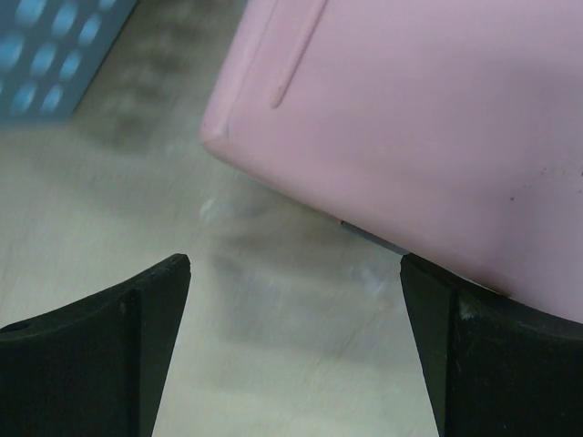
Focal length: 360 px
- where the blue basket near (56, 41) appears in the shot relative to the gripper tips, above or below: above
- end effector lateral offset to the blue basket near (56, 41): 77 millimetres to the left
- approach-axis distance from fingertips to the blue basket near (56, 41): 37 millimetres
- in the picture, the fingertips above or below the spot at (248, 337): above
